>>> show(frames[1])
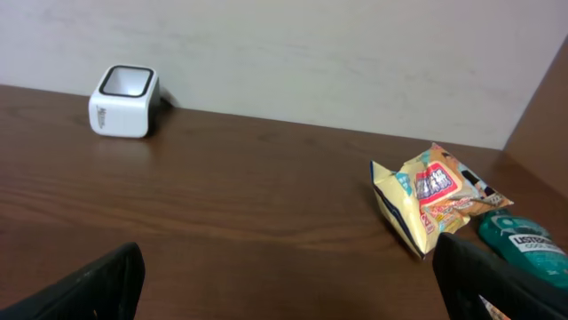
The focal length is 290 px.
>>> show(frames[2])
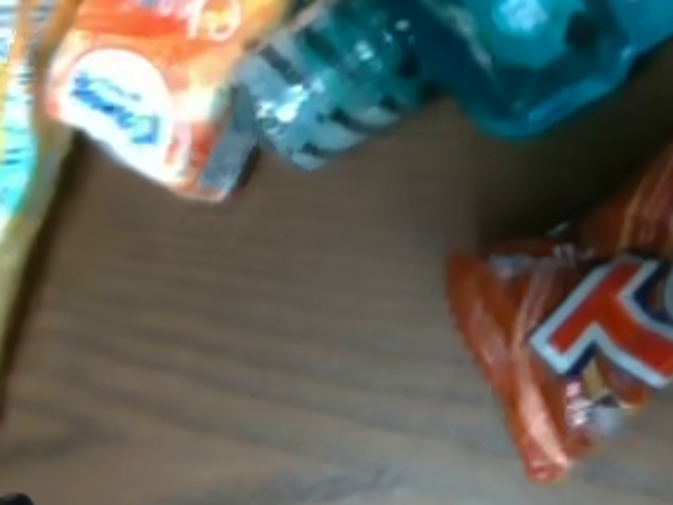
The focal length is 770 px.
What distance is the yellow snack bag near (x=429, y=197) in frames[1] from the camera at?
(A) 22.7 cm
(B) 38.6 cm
(B)
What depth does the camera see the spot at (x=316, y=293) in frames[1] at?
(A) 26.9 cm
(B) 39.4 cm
(A)
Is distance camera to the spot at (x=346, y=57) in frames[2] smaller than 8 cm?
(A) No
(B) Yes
(A)
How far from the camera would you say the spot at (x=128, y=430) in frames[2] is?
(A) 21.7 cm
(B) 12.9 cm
(A)
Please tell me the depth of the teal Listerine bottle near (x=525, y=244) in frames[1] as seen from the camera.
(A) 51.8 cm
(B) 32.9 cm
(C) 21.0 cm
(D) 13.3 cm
(B)
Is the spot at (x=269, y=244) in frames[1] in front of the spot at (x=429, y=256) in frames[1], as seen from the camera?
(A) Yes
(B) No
(B)
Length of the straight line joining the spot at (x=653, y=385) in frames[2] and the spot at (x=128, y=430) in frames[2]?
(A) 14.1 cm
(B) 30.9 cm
(A)
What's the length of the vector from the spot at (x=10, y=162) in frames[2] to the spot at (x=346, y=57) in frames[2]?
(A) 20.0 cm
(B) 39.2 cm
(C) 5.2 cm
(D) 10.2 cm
(D)
